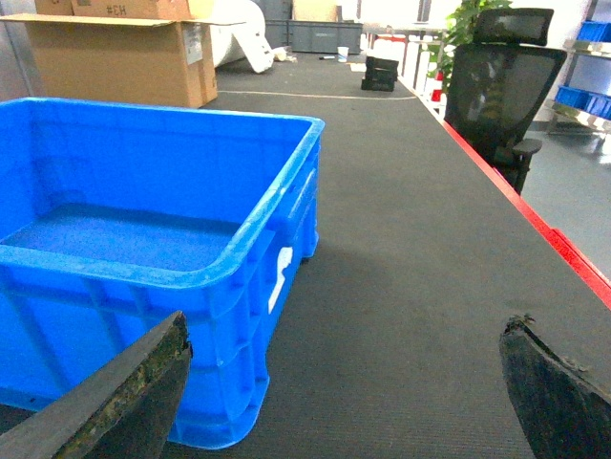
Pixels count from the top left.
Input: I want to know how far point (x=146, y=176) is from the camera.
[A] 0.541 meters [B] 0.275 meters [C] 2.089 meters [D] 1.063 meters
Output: A
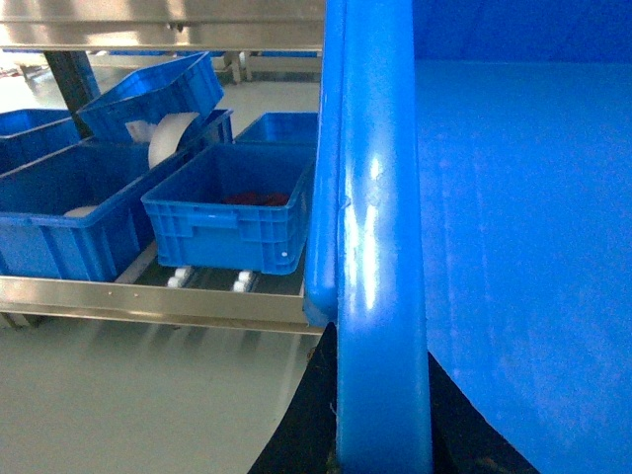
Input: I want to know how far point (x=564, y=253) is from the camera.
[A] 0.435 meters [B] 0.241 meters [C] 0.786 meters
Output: B
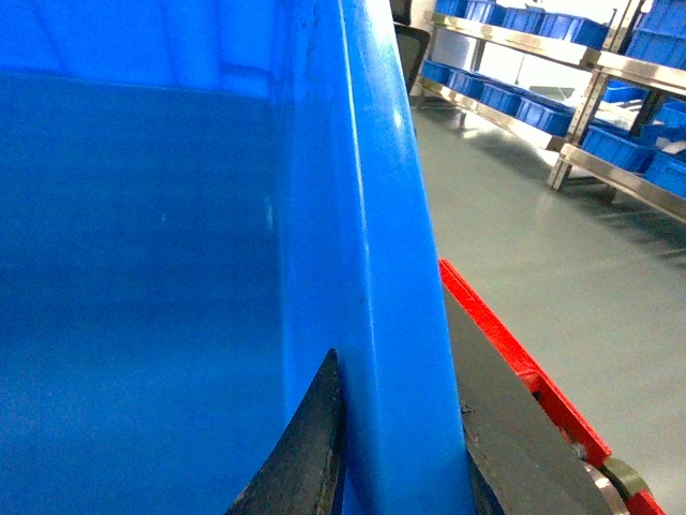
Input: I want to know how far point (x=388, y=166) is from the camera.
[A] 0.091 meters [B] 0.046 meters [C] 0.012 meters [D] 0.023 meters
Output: A
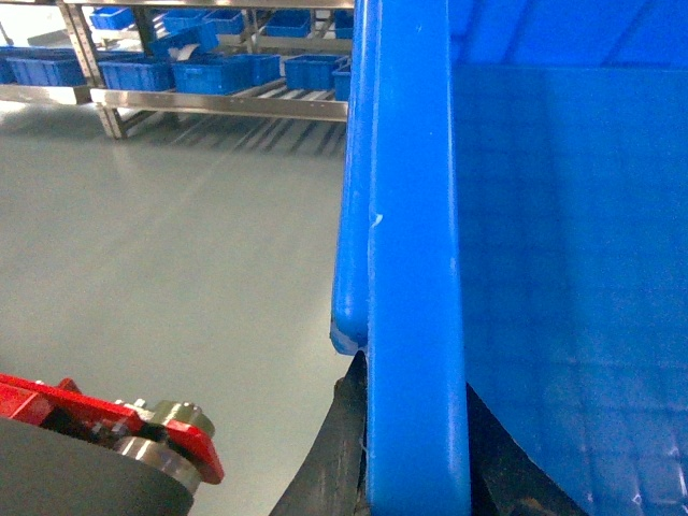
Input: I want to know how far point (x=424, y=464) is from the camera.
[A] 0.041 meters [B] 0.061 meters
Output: B
